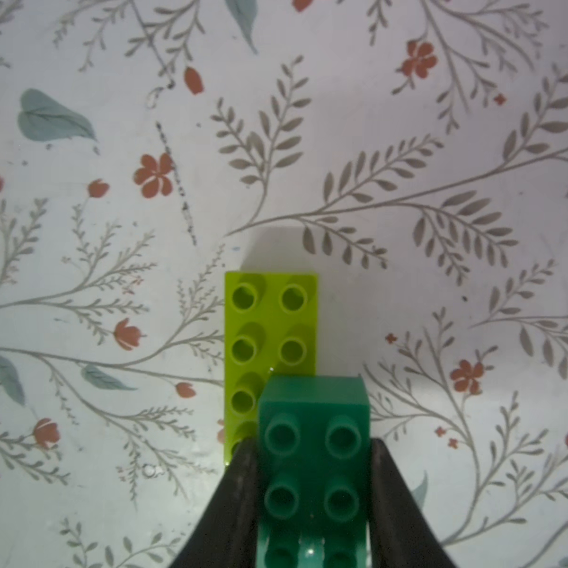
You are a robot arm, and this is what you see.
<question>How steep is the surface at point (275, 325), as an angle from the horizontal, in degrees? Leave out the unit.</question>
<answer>5</answer>
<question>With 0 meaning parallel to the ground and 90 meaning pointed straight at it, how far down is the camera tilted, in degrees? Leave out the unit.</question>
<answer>81</answer>
